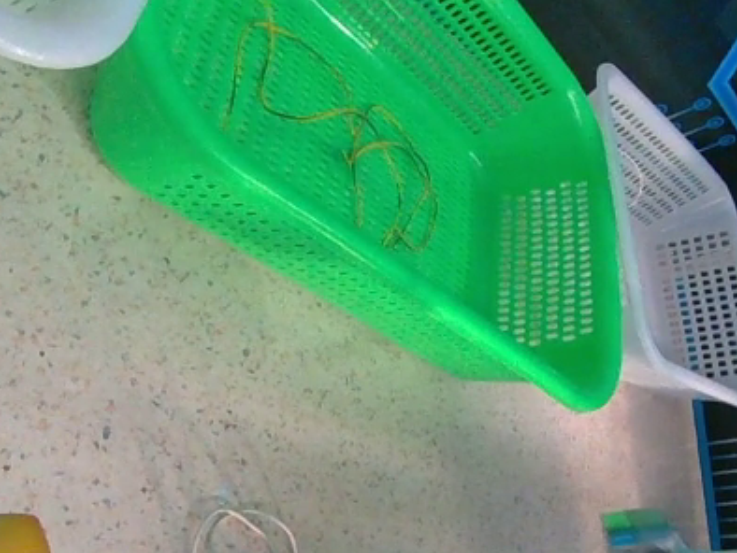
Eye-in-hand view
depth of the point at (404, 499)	427mm
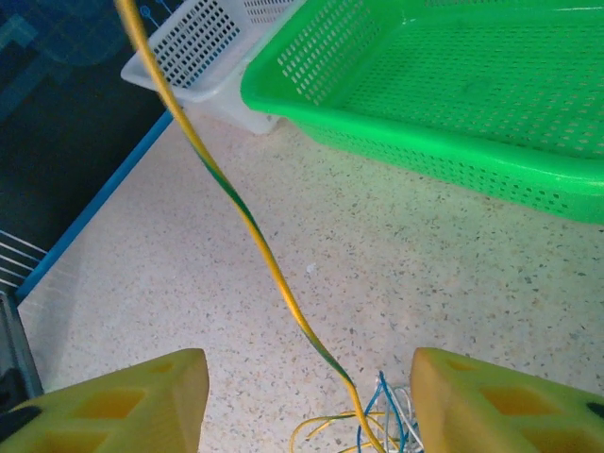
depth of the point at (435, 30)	406mm
